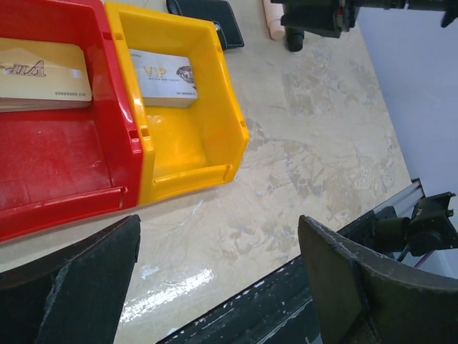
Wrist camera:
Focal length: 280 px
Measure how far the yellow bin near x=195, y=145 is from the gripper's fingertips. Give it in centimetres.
approximately 22cm
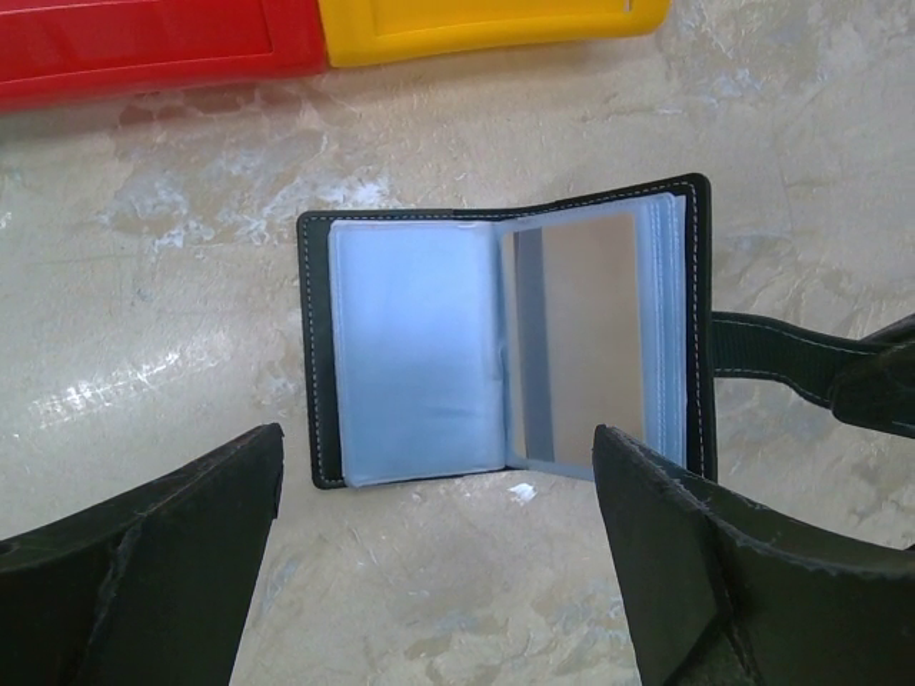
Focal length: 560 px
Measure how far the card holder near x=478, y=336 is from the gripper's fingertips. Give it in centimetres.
approximately 7cm
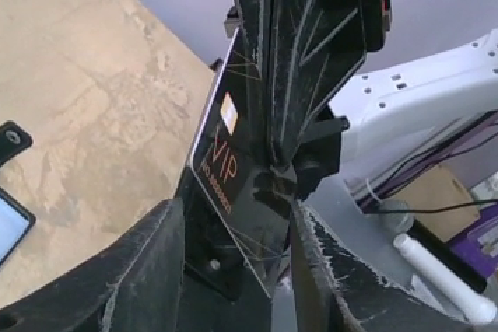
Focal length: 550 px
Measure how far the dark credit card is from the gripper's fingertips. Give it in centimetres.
approximately 3cm
